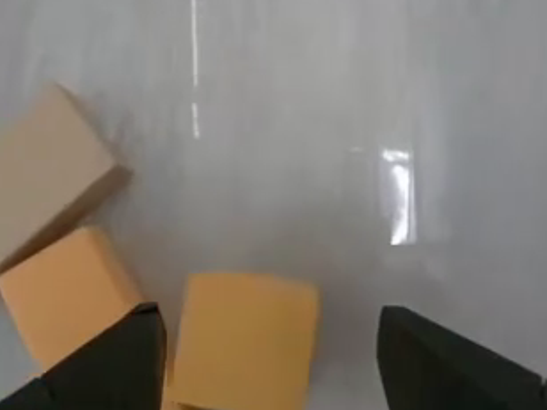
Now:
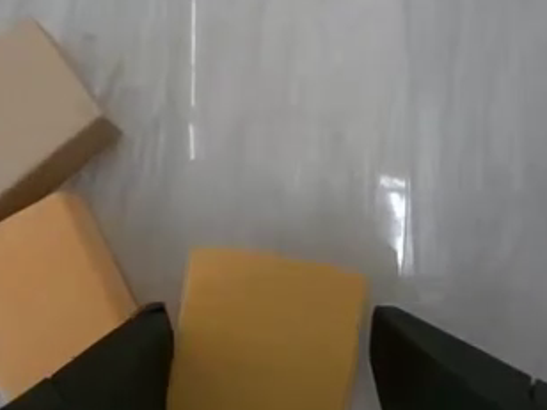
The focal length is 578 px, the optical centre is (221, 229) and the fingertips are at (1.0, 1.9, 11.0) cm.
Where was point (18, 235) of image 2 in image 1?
[54, 262]
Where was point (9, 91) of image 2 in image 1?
[41, 146]
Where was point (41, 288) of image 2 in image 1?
[75, 303]
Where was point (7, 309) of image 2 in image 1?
[50, 320]
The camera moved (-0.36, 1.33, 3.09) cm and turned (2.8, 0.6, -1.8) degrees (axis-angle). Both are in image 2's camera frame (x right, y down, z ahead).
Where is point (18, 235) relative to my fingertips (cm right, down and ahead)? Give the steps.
Match in image 1: (54, 262)
Lens distortion: small
With the camera's turn undone = (54, 262) rotated by (-2.8, -0.6, 1.8) degrees = (45, 285)
Parallax in y = 285 - 235 = 50 px
Pixels from centre = 285 - 229 = 56 px
Depth = (focal length * move down - pixels from centre * move ahead) / parallax = (578 * 1.33 - 56 * 3.09) / 50 = (768.74 - 173.04) / 50 = 595.7 / 50 = 11.9 cm
Right of the camera = (x - centre x) * depth / focal length = (18 - 221) * 11.9 / 578 = -4.2 cm
Down from the camera = (y - centre y) * depth / focal length = (235 - 229) * 11.9 / 578 = 0.1 cm
From the fingertips = (right, down, depth) - fingertips = (-4.2, 0.1, 11.9) - (1.0, 1.9, 11.0) = (-5.2, -1.8, 0.9) cm
Between the fingers? no
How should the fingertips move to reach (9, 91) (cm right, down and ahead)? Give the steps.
Match in image 1: (41, 146)
Lens distortion: small
With the camera's turn undone = (41, 146) rotated by (-2.8, -0.6, 1.8) degrees = (38, 169)
Parallax in y = 169 - 91 = 78 px
Pixels from centre = 169 - 229 = -60 px
Depth = (focal length * move down - pixels from centre * move ahead) / parallax = (578 * 1.33 - (-60) * 3.09) / 78 = (768.74 - (-185.4)) / 78 = 954.14 / 78 = 12.2 cm
Right of the camera = (x - centre x) * depth / focal length = (9 - 221) * 12.2 / 578 = -4.5 cm
Down from the camera = (y - centre y) * depth / focal length = (91 - 229) * 12.2 / 578 = -2.9 cm
From the fingertips = (right, down, depth) - fingertips = (-4.5, -2.9, 12.2) - (1.0, 1.9, 11.0) = (-5.5, -4.8, 1.2) cm
Between the fingers? no
